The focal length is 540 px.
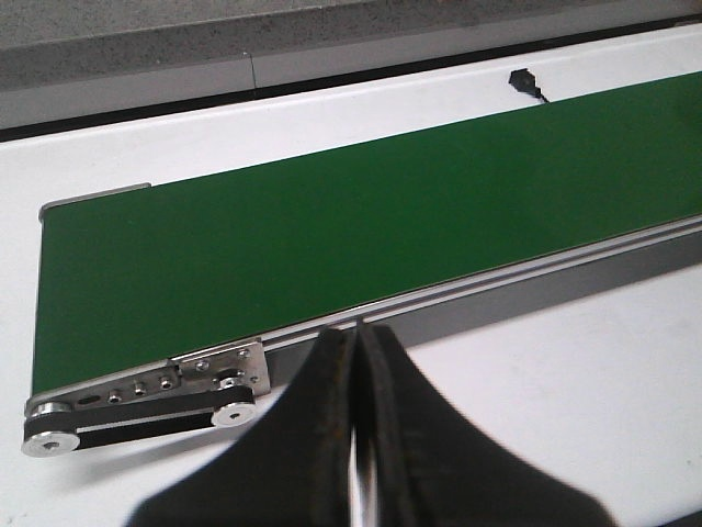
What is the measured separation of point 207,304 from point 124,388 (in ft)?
0.216

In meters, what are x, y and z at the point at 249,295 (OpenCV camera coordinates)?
(-0.065, 0.036, 0.343)

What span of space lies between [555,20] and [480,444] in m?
0.671

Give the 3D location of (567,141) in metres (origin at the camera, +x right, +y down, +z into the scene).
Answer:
(0.174, -0.079, 0.438)

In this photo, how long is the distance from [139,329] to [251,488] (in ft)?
0.954

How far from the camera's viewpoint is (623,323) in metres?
0.405

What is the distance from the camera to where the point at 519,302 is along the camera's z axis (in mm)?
415

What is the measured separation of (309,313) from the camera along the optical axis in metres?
0.335

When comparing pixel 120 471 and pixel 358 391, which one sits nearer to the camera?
pixel 358 391

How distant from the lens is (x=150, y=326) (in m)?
0.329

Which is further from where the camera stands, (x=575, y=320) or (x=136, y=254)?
(x=575, y=320)

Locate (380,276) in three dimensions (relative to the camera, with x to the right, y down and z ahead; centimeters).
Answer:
(1.8, 2.4, 35.3)

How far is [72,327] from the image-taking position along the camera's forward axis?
328 millimetres

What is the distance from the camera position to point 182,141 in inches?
21.47

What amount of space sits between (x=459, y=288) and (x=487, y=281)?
0.021 meters

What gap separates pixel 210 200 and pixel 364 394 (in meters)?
0.317

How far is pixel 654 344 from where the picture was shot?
39.4cm

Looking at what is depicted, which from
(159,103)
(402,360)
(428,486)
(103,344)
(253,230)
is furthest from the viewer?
(159,103)

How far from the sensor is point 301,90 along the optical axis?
608mm

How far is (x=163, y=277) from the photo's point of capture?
353 mm

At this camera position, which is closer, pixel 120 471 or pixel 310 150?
pixel 120 471

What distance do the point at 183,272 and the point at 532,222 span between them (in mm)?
243

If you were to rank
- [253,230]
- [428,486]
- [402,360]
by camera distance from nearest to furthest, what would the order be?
[428,486] → [402,360] → [253,230]
